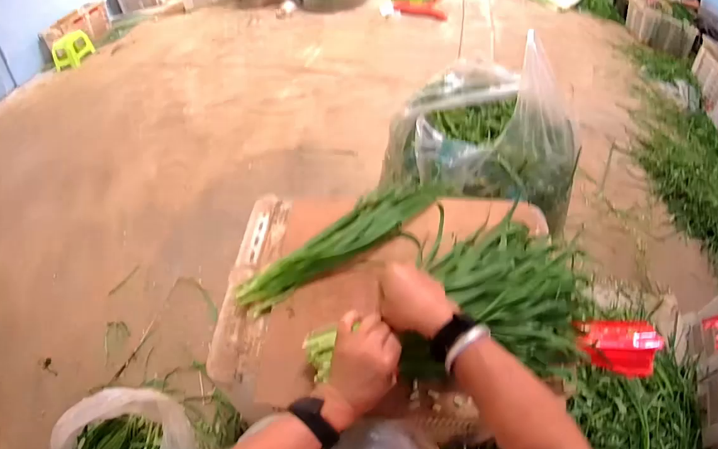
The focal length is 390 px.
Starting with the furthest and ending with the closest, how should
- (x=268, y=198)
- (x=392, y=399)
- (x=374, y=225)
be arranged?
(x=268, y=198) → (x=374, y=225) → (x=392, y=399)

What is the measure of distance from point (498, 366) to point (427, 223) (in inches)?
14.51

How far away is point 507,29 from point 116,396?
8.736 ft

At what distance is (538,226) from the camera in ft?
2.234

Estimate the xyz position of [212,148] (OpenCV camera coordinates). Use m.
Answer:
(-0.572, -0.304, 1.422)

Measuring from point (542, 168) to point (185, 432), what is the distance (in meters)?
0.895

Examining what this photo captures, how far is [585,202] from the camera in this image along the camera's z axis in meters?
1.186

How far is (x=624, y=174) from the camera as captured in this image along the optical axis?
126.9cm

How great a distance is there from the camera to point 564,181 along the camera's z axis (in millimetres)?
802

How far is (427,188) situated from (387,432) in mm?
441

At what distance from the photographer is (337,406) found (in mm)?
362

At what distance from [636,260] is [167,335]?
146.4 centimetres

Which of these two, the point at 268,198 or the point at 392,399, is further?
the point at 268,198

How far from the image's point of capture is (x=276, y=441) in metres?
0.322

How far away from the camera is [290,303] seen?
0.589 m

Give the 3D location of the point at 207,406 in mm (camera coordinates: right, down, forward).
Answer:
(-351, 432, 792)

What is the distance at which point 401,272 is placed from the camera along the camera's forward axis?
16.95 inches

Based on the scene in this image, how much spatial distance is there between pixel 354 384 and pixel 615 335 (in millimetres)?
444

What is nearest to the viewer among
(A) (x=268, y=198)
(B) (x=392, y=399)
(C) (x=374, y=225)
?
(B) (x=392, y=399)

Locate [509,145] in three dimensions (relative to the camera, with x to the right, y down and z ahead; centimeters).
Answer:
(33.3, -17.1, 79.1)

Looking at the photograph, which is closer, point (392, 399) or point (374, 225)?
point (392, 399)

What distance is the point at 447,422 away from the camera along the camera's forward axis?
1.520 ft
